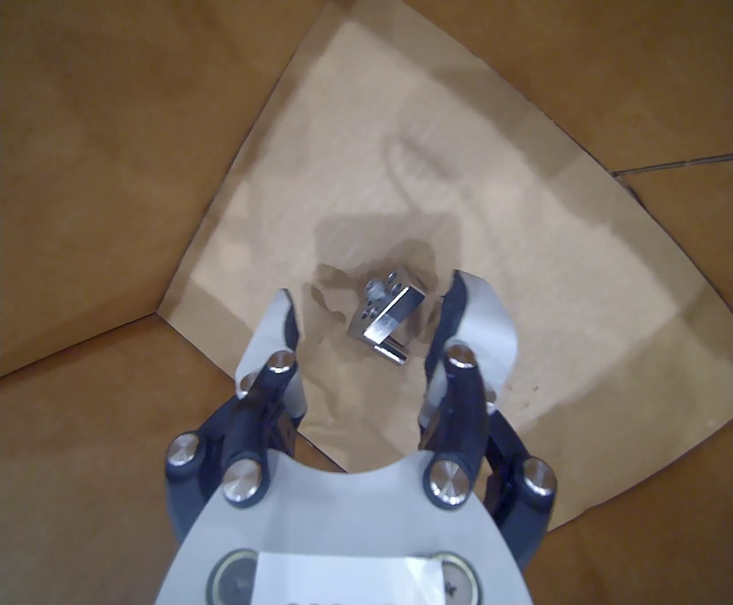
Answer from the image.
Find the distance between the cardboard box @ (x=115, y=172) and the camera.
94 mm, roughly.
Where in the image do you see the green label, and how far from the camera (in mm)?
I'd need a view that shows the green label, and this one doesn't.
